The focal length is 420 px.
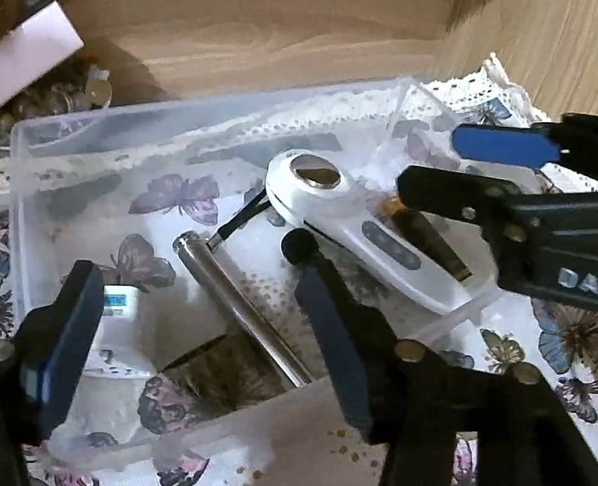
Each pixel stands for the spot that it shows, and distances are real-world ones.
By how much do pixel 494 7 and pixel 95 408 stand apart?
1.675ft

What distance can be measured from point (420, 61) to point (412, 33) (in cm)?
4.8

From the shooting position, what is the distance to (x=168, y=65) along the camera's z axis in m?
0.318

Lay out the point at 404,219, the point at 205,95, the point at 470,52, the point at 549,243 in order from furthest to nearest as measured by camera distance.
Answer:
the point at 470,52
the point at 205,95
the point at 404,219
the point at 549,243

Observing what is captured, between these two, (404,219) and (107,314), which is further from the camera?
(404,219)

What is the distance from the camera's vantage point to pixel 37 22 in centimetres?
17.9

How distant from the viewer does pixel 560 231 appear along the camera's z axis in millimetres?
115

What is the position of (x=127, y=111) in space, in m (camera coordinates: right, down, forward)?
(-0.083, -0.064, 0.187)

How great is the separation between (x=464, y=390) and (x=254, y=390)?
126mm

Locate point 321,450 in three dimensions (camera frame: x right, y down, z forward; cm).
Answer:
(1.4, 9.5, 17.6)

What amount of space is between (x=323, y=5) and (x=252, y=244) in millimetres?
253

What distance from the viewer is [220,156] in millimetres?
286

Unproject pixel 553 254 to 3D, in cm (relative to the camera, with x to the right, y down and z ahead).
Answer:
(7.6, 0.7, 10.8)

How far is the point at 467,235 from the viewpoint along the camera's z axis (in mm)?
295

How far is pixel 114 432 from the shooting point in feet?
0.511

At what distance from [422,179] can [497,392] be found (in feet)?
0.362

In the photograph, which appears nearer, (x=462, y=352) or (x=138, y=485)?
(x=138, y=485)

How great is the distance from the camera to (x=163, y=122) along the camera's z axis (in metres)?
0.204

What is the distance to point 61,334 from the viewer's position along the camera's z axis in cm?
7.9

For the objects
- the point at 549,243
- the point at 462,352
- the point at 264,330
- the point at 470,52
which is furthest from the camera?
the point at 470,52

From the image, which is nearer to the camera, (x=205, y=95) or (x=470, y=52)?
(x=205, y=95)

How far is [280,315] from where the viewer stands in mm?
218

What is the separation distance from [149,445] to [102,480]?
2.99 inches
